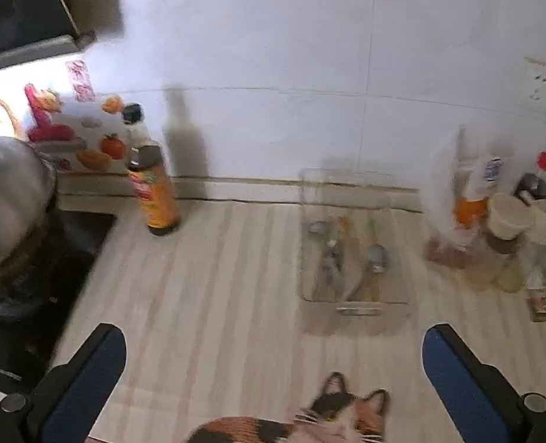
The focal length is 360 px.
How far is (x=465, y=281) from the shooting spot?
1.722 feet

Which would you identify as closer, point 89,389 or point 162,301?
point 89,389

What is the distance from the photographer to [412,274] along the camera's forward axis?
539mm

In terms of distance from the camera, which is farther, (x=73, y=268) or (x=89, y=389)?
(x=73, y=268)

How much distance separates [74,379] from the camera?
0.080 meters

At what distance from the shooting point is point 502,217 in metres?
0.425

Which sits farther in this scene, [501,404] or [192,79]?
[192,79]

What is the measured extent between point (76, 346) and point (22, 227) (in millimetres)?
186

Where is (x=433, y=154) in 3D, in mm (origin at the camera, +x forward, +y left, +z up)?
(544, -267, 111)

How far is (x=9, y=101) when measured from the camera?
1.766ft

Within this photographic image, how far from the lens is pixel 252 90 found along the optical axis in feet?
1.681

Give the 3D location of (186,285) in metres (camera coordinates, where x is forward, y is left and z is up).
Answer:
(0.522, 0.131, -0.097)

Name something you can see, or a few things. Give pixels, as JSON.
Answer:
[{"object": "clear plastic tray", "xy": [405, 292]}]

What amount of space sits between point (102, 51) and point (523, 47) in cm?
65.4

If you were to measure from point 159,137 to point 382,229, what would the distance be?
41.9cm

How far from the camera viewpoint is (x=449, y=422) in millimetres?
360

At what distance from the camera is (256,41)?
0.459 m

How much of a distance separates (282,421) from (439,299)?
11.76 inches
